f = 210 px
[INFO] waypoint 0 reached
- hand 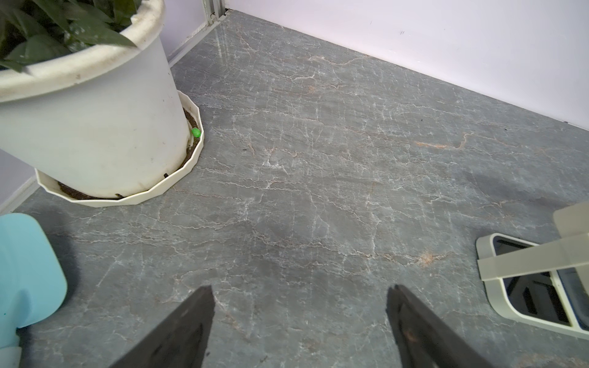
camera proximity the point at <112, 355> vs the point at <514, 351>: The point at <112, 355>
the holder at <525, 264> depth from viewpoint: 19.2 cm
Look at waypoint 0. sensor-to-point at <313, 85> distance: 35.4 cm
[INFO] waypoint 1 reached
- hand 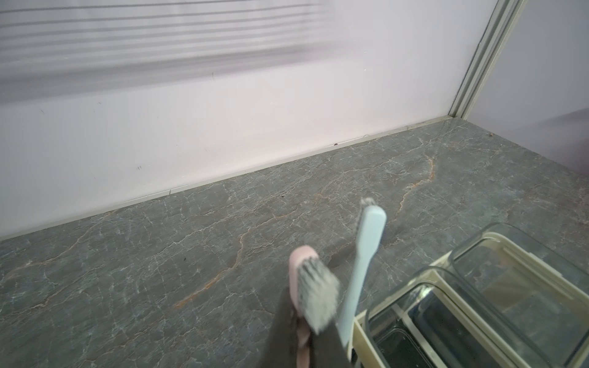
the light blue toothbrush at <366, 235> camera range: 9.7 cm
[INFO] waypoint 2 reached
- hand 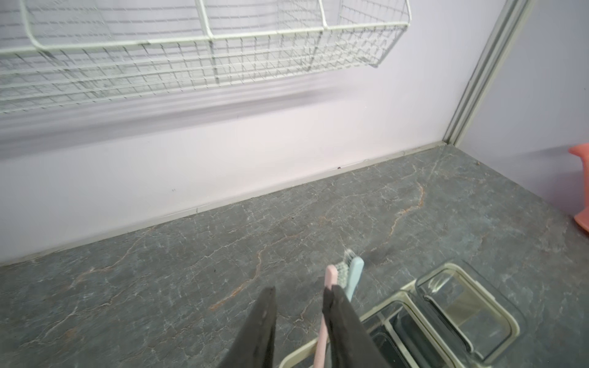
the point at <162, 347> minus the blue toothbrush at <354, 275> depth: 10.8 cm
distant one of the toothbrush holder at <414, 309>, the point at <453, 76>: The point at <453, 76>
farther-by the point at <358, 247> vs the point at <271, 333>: 28.6 cm
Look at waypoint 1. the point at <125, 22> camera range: 26.2 cm
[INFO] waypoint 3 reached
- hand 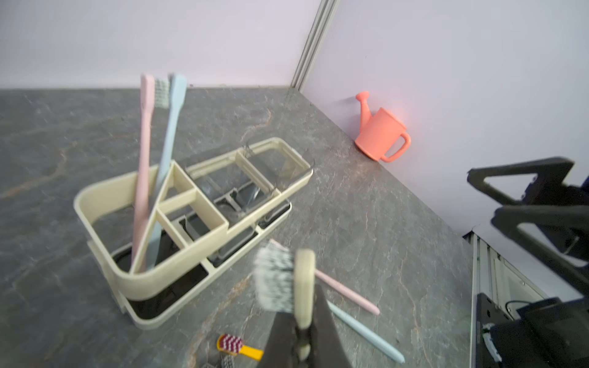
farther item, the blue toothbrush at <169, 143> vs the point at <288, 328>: The blue toothbrush at <169, 143>
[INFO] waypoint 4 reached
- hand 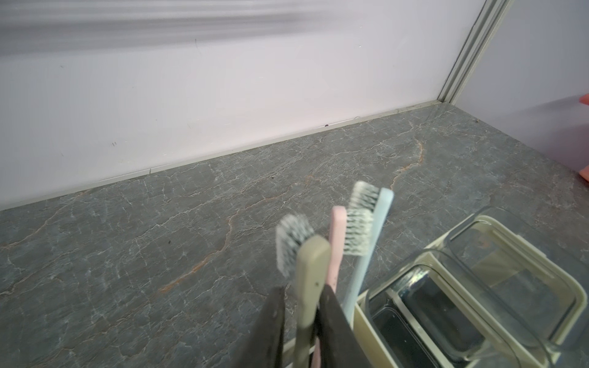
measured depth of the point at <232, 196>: 31.4 cm
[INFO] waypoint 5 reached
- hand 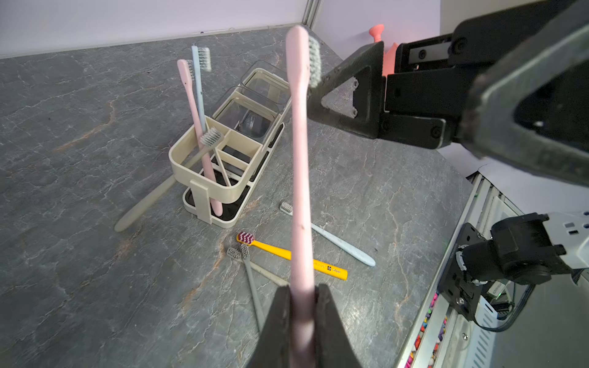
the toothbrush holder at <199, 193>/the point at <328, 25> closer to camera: The toothbrush holder at <199, 193>
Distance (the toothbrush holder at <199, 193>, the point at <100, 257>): 14.1 cm
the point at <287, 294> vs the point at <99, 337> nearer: The point at <287, 294>
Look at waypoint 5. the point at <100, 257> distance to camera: 24.3 cm
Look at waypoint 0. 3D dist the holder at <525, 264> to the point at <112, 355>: 36.2 cm
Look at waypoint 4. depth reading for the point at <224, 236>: 26.9 cm
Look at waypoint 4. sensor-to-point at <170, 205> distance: 29.9 cm
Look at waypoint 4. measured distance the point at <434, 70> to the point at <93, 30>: 67.1 cm
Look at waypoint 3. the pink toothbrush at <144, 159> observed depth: 16.3 cm
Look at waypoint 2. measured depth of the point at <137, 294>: 32.0 cm
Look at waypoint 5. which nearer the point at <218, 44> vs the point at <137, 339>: The point at <137, 339>
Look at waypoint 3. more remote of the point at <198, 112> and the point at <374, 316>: The point at <198, 112>
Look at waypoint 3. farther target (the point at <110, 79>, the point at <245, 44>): The point at <245, 44>
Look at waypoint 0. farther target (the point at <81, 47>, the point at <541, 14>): The point at <541, 14>
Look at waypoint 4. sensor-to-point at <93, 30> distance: 24.7 cm
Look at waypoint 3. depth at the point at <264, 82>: 68.6 cm
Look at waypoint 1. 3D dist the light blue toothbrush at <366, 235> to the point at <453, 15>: 57.3 cm
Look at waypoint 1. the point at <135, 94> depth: 30.4 cm
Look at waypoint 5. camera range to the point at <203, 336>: 23.8 cm
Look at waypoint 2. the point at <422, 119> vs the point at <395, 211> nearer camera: The point at <395, 211>
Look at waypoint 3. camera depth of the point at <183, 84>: 16.6 cm
